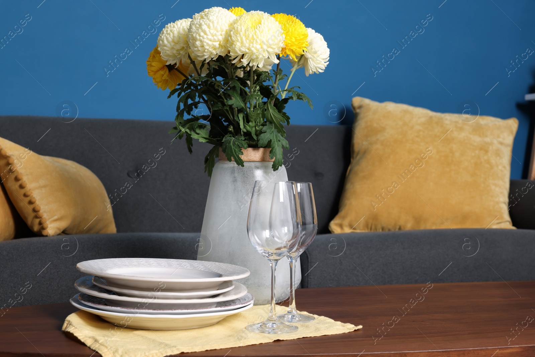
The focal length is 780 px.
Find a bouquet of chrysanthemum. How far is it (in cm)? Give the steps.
Pixel: (235, 78)
Endpoints: (169, 97), (326, 48)
Size in pixels = √((326 − 169)² + (97 − 48)²) = 164 px
Real size ≈ 27.2 cm
Depth = focal length × real size / size in pixels = 780 × 27.2 / 164 = 129.4 cm
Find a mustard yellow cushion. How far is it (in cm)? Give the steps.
Pixel: (425, 171)
Endpoints: (346, 174), (509, 167)
Size in pixels = √((509 − 346)² + (174 − 167)²) = 163 px
Real size ≈ 50.2 cm
Depth = focal length × real size / size in pixels = 780 × 50.2 / 163 = 240.2 cm
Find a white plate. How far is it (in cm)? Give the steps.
Pixel: (158, 319)
Endpoints: (72, 303), (250, 307)
Size in pixels = √((250 − 72)² + (307 − 303)²) = 178 px
Real size ≈ 24.5 cm
Depth = focal length × real size / size in pixels = 780 × 24.5 / 178 = 107.4 cm
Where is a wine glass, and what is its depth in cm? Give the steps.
Pixel: (273, 236)
Endpoints: (271, 333), (274, 182)
Size in pixels = √((274 − 271)² + (333 − 182)²) = 151 px
Real size ≈ 21.2 cm
Depth = focal length × real size / size in pixels = 780 × 21.2 / 151 = 109.5 cm
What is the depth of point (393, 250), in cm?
200.1
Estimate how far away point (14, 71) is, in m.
2.50
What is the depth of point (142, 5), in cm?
263.6
